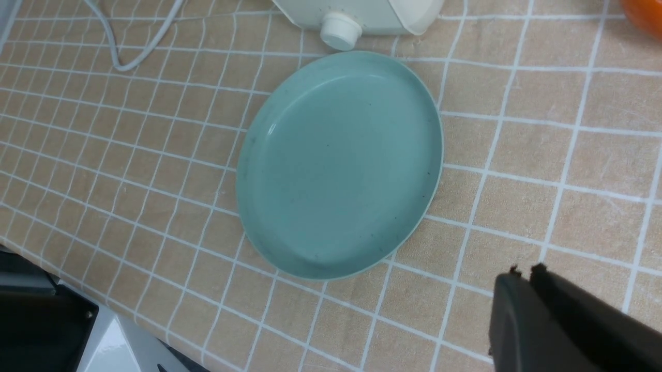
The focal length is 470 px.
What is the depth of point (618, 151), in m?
0.289
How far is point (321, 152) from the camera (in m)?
0.399
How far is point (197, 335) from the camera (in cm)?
42.1
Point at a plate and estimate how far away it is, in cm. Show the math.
Pixel: (339, 167)
Endpoints: (281, 269), (397, 61)
Span in the image = √((397 − 281)² + (269 − 61)²) = 238 px
Actual span ≈ 18.8 cm
Depth = focal length × actual span ÷ span in the image = 470 × 18.8 ÷ 238 = 37.1 cm
